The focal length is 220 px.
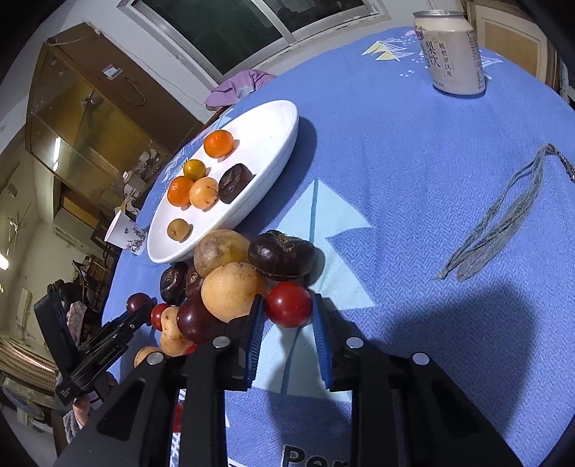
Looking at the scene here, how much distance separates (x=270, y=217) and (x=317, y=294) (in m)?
0.09

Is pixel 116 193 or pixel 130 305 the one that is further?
pixel 116 193

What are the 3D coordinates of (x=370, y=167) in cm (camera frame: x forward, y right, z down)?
(15.6, 6.3, -6.0)

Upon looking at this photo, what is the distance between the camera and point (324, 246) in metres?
0.15

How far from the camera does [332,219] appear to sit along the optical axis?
15.3 cm

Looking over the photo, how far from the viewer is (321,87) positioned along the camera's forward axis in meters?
0.28

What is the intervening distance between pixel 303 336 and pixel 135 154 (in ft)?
6.07

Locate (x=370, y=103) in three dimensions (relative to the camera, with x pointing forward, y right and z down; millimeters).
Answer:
(197, 91, -157)

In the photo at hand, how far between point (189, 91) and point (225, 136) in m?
1.28

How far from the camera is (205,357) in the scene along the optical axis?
6.7 centimetres

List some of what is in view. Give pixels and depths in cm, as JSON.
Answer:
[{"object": "red tomato", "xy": [288, 303], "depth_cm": 11.4}, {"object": "dark wrinkled fruit", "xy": [282, 254], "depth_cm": 12.2}, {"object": "pale round fruit", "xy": [231, 290], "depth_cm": 12.2}, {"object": "tabletop", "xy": [413, 179], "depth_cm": 13.0}]

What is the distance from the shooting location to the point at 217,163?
0.32 meters

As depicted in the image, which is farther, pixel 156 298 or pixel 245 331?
pixel 156 298

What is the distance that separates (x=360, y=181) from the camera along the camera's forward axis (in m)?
0.15

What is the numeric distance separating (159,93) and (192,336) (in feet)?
5.07

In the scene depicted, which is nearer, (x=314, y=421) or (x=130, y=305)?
(x=314, y=421)

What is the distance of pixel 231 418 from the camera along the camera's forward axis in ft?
0.39

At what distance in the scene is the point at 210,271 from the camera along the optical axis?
14.3 centimetres
